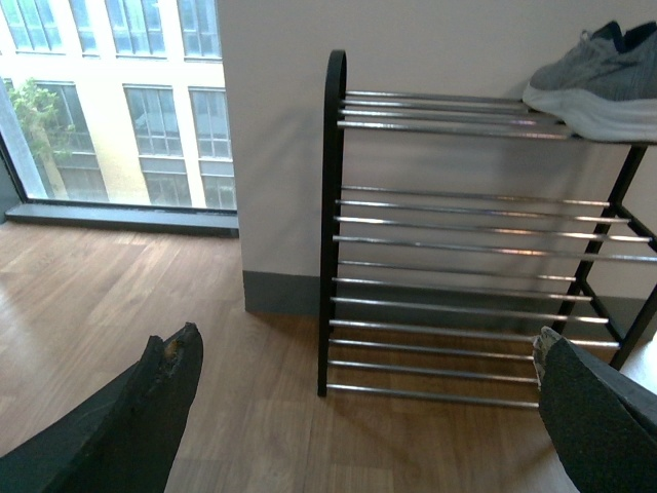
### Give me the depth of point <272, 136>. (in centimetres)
65.3 cm

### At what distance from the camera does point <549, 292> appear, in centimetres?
77.8 cm

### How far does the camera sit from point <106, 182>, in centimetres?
127.2 cm

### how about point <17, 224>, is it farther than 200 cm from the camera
no

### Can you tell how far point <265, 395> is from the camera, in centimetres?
70.8 cm

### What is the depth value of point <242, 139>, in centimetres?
66.3 cm

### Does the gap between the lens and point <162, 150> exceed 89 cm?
yes

